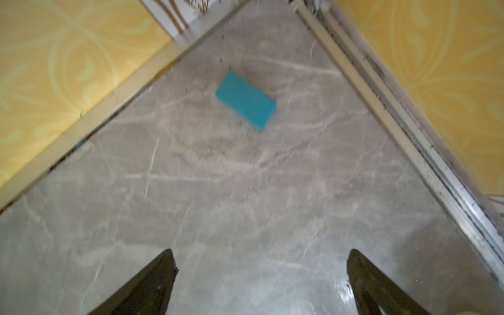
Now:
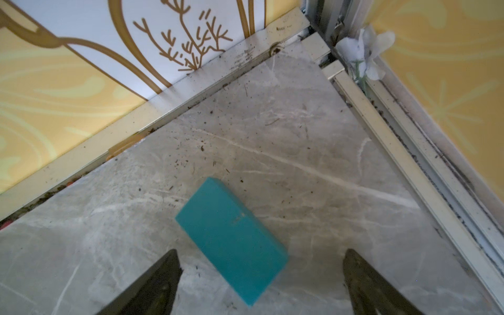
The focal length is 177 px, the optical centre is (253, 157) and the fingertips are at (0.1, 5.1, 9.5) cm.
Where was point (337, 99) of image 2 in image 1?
[297, 20]
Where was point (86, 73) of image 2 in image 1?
[142, 15]
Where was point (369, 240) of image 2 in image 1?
[317, 94]
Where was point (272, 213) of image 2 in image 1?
[266, 89]
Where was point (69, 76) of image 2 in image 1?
[133, 17]
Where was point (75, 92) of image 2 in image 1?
[135, 31]
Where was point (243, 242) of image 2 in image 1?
[253, 100]
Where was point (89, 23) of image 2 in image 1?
out of view
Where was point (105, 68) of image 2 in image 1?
[153, 11]
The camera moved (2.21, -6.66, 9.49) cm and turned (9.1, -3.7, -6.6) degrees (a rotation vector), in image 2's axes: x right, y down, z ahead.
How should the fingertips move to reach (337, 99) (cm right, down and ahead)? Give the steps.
Same point in image 1: (297, 20)
Lens distortion: small, but non-square pixels can throw off triangulation
Depth by eye ≈ 11.5 cm
Right of the camera ≈ 5.4 cm
Down from the camera ≈ -3.5 cm
From the fingertips = (right, down, depth) − fingertips = (5.4, -3.5, 11.5) − (0.1, 5.1, 9.5) = (5.3, -8.6, 2.0) cm
Between the fingers? no
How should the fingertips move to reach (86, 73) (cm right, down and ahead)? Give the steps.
Same point in image 1: (142, 15)
Lens distortion: small
With the camera's turn undone = (142, 15) rotated by (-9.1, 3.7, 6.6) degrees = (181, 51)
Parallax in x = 181 − 86 = 95 px
Pixels from centre = 181 − 253 = -72 px
Depth = (focal length × move right − pixels from centre × move ahead) / parallax = (177 × 2.21 − (-72) × 9.49) / 95 = (391.17 − (-683.28)) / 95 = 1074.45 / 95 = 11.3 cm
Right of the camera ≈ -10.7 cm
Down from the camera ≈ -5.0 cm
From the fingertips = (right, down, depth) − fingertips = (-10.7, -5.0, 11.3) − (0.1, 5.1, 9.5) = (-10.8, -10.1, 1.8) cm
Between the fingers? no
